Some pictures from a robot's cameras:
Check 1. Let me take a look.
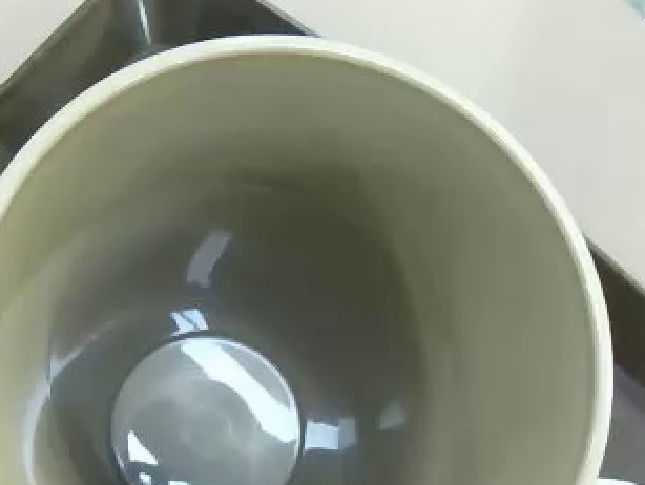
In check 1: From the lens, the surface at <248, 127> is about 0.115 metres away.
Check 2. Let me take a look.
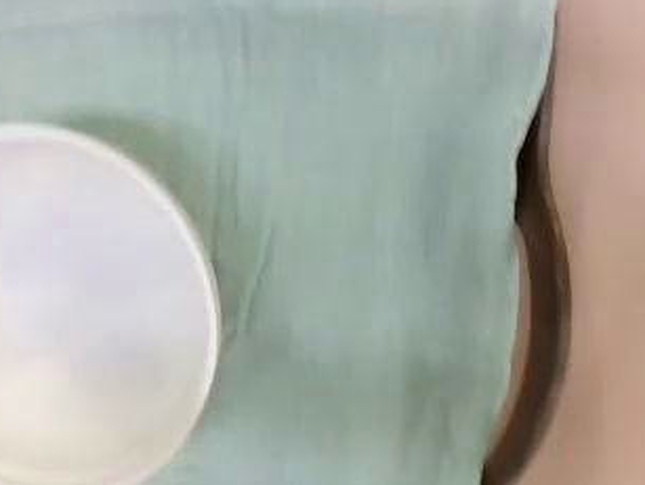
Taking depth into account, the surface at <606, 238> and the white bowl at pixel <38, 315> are 0.197 metres apart.
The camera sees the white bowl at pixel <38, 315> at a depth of 0.250 metres.
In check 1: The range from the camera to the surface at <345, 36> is 0.302 metres.
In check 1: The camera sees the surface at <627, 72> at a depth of 0.332 metres.
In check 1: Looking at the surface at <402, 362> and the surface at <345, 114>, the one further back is the surface at <402, 362>.
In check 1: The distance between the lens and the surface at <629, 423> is 0.281 metres.
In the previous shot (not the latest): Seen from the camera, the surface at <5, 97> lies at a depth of 0.238 metres.
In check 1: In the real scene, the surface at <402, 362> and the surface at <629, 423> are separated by 0.183 metres, point to point.
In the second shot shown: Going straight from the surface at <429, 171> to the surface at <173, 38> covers 0.091 metres.
